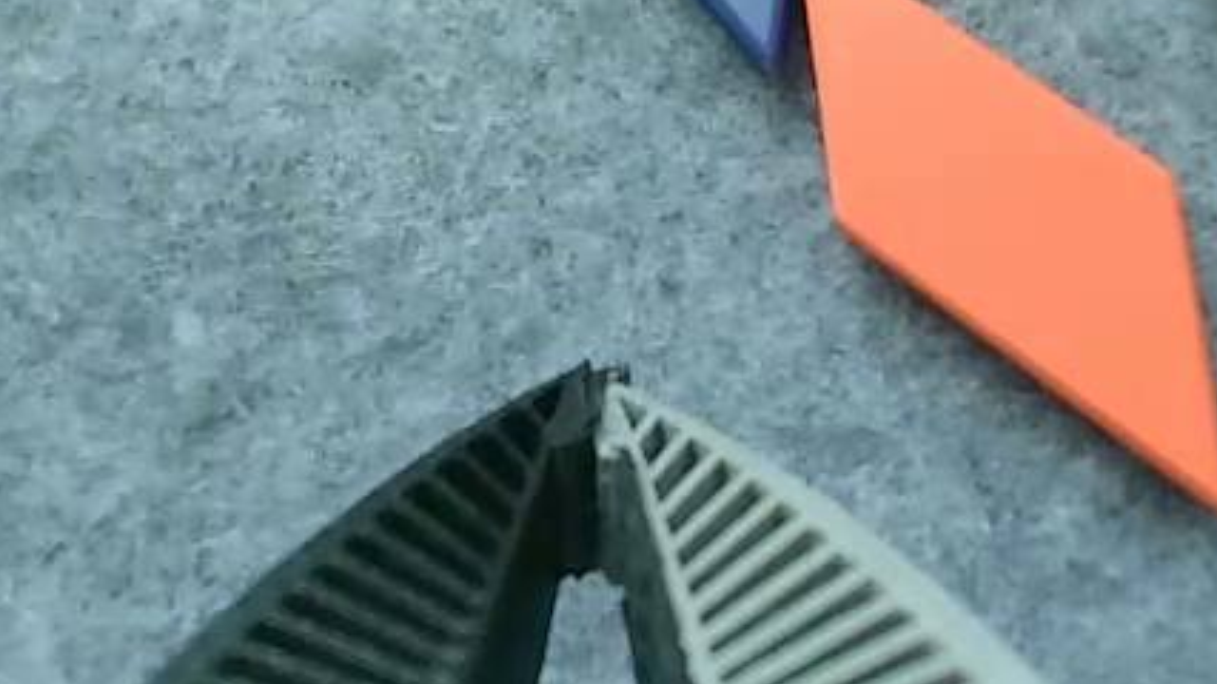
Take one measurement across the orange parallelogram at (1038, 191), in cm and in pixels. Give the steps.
Real span ≈ 2.5 cm
Endpoints: (947, 312), (1093, 118)
Span in the image = √((1093 - 947)² + (312 - 118)²) = 243 px
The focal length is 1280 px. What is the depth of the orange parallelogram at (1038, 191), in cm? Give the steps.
Distance from the camera = focal length × real span / span in the image = 1280 × 2.5 / 243 = 13.2 cm
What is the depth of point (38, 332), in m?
0.167
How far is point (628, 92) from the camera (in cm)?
15.6
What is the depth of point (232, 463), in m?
0.159
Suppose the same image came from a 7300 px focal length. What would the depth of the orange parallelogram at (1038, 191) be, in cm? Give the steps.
Distance from the camera = focal length × real span / span in the image = 7300 × 2.5 / 243 = 75.1 cm
